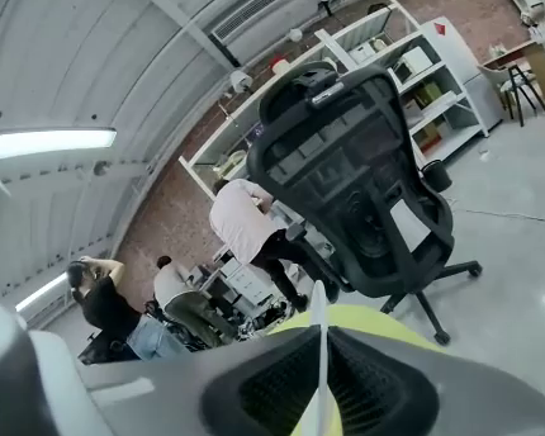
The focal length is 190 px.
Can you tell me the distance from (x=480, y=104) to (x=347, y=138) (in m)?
2.418

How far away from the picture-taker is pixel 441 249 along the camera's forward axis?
0.477 metres

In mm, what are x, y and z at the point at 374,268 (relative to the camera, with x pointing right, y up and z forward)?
(337, -168, 564)

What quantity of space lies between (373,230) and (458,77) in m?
2.349

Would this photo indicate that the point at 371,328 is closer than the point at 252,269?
Yes

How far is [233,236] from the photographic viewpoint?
1.328 m

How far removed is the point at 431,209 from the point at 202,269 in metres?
3.104

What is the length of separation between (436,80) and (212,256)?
3.934 meters

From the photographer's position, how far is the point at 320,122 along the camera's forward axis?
45.1cm

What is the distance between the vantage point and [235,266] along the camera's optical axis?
8.100 ft

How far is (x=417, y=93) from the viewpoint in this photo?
171.8 centimetres

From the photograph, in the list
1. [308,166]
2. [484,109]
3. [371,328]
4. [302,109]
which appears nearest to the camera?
[371,328]

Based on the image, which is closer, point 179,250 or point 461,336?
point 461,336

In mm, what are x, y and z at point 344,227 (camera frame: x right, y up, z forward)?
(217, -28, 557)

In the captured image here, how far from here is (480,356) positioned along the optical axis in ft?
1.027

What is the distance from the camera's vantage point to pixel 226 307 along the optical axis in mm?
2573

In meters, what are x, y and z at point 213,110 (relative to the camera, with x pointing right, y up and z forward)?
(-0.871, 1.481, 2.589)

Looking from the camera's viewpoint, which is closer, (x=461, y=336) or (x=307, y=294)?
(x=461, y=336)

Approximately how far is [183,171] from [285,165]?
2.849 meters

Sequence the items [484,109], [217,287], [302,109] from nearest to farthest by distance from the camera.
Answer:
[302,109], [484,109], [217,287]

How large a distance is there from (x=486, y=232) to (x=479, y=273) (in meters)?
0.306

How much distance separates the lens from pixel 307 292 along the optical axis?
181.1 centimetres

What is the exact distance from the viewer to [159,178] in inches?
120.25
